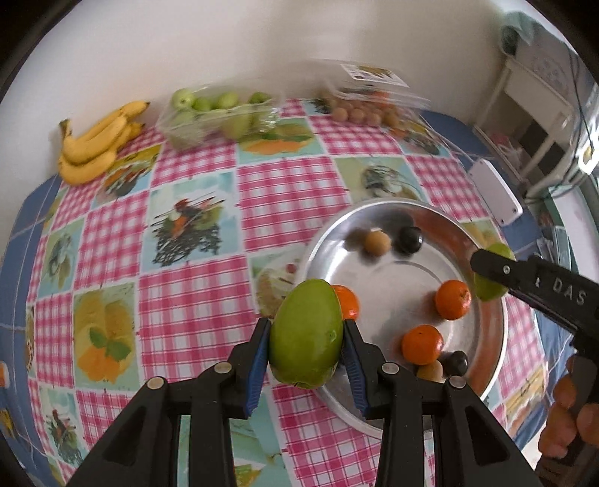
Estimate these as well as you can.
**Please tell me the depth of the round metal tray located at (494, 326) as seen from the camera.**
18.2 cm

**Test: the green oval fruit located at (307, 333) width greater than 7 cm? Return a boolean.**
false

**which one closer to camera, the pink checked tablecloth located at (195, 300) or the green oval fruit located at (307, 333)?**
the green oval fruit

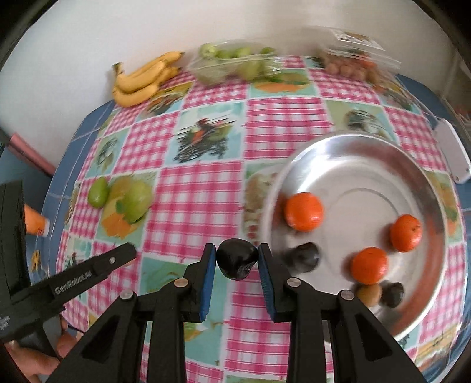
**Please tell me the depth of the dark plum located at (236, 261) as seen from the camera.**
10.9 cm

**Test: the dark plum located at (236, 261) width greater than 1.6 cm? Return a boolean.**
true

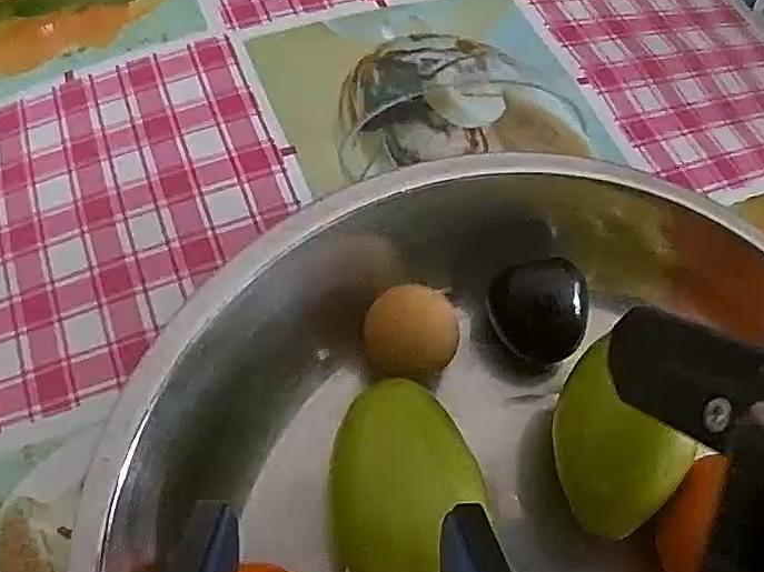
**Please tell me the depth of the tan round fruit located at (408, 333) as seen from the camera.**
17.2 cm

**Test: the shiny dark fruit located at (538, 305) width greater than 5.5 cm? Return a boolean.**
false

